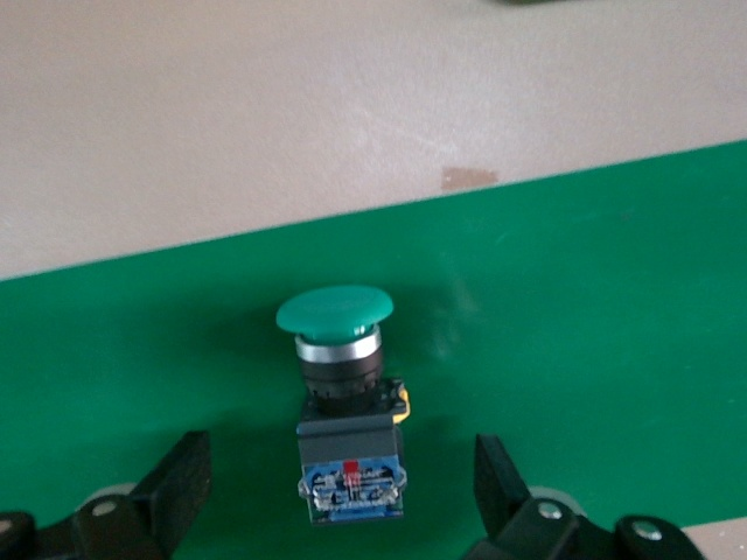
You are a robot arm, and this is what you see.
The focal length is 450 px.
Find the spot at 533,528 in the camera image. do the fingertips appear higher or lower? Higher.
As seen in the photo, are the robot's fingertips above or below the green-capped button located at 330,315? Below.
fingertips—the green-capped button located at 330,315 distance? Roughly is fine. About 2 inches.
